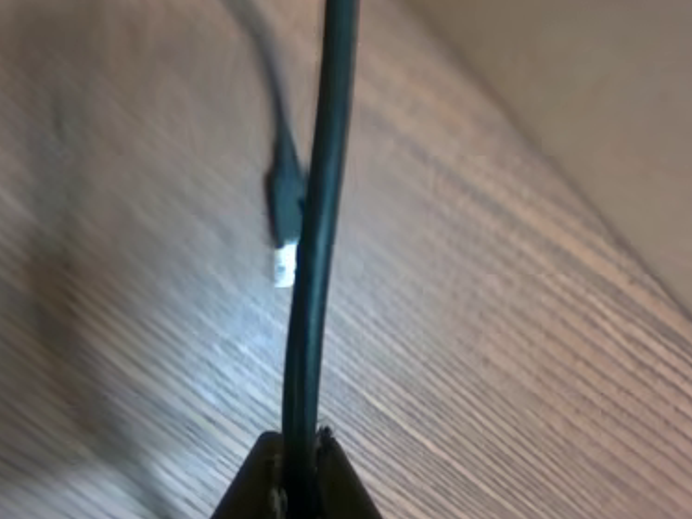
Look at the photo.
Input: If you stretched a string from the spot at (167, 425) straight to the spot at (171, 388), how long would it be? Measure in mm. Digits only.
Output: 12
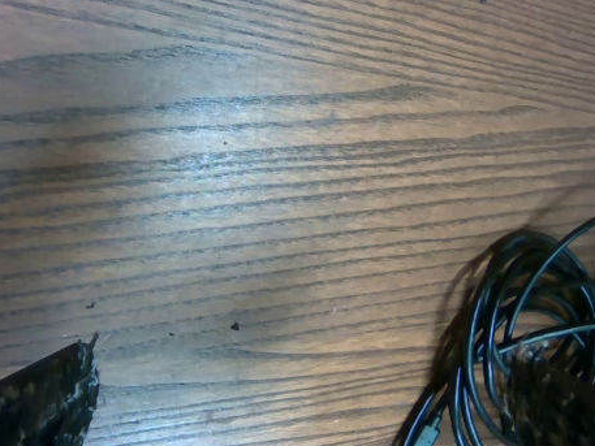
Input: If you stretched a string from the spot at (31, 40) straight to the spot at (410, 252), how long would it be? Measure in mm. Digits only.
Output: 176
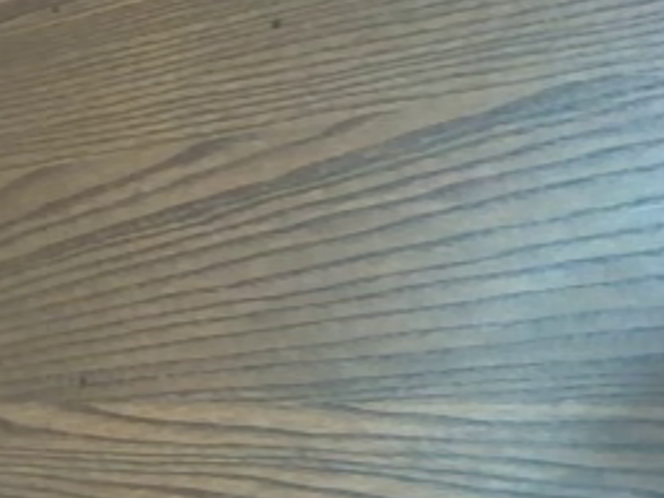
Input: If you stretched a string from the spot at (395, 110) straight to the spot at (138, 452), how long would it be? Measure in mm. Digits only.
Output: 199
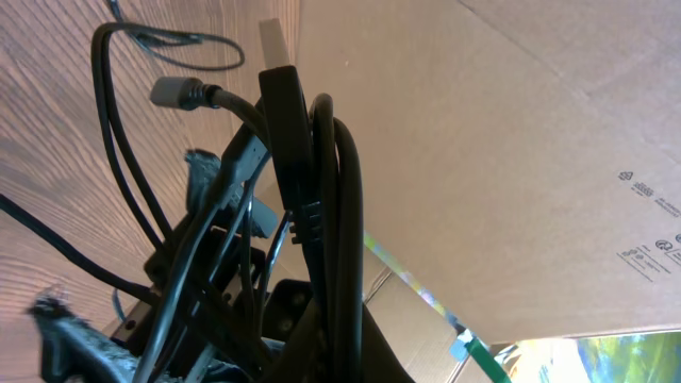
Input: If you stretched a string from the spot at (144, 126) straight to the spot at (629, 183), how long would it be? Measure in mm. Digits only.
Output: 630
